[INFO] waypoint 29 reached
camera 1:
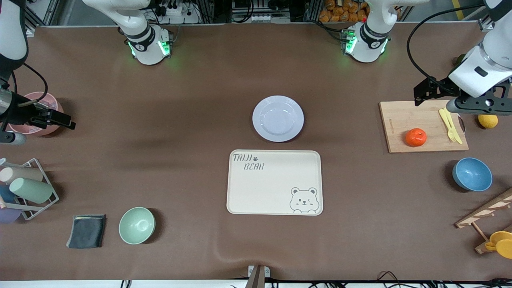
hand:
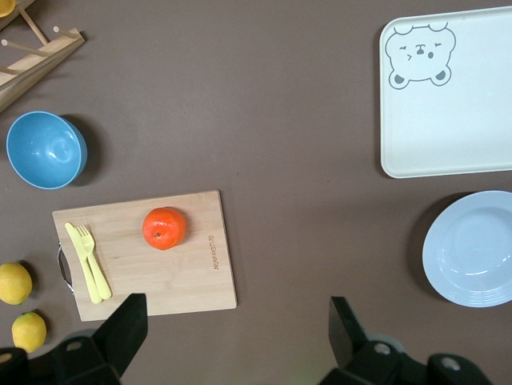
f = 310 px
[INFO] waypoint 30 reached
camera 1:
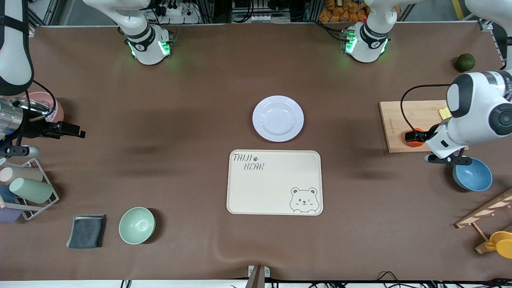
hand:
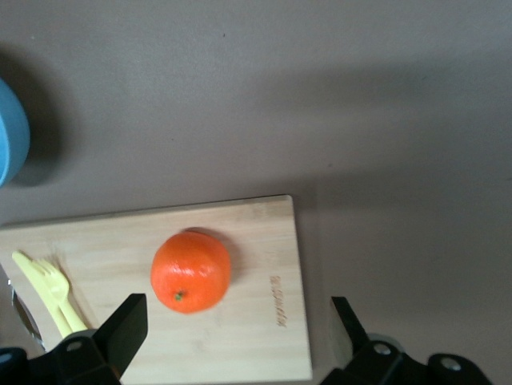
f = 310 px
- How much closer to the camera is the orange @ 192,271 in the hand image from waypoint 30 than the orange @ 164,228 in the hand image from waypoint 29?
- 263 mm
